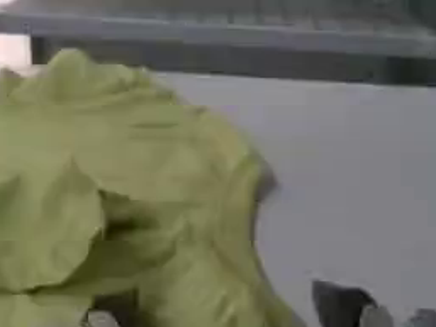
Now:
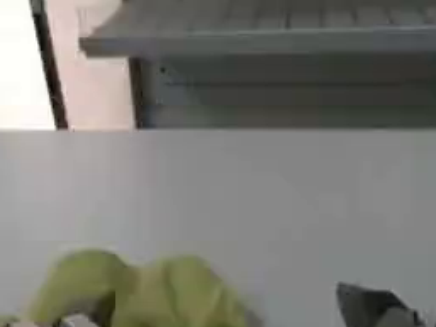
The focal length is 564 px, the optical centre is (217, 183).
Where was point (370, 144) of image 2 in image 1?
[185, 81]
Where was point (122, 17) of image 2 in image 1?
[25, 0]
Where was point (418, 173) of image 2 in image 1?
[210, 97]
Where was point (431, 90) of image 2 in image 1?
hidden
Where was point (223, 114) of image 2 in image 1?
hidden
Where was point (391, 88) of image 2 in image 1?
hidden
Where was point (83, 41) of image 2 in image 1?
out of view
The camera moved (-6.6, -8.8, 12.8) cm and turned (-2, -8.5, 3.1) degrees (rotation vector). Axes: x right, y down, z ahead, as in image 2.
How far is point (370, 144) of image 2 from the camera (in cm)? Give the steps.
Match in image 1: (185, 81)
Lens distortion: small
Without the rotation = (185, 81) rotated by (2, 8.5, -3.1) degrees = (263, 60)
Disparity in x = 263 - 370 = -107 px
Pixels from centre = 263 - 217 = 46 px
Depth = (focal length * move right - pixels from centre * move ahead) / disparity = (564 * (-6.6) - 46 * 12.8) / (-107) = (-3722.4 - 588.8) / (-107) = -4311.2 / (-107) = 40.3 cm
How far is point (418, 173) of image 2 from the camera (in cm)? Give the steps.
Match in image 1: (210, 97)
Lens distortion: small
Without the rotation = (210, 97) rotated by (2, 8.5, -3.1) degrees = (289, 74)
Disparity in x = 289 - 418 = -129 px
Pixels from centre = 289 - 217 = 72 px
Depth = (focal length * move right - pixels from centre * move ahead) / disparity = (564 * (-6.6) - 72 * 12.8) / (-129) = (-3722.4 - 921.6) / (-129) = -4644 / (-129) = 36.0 cm
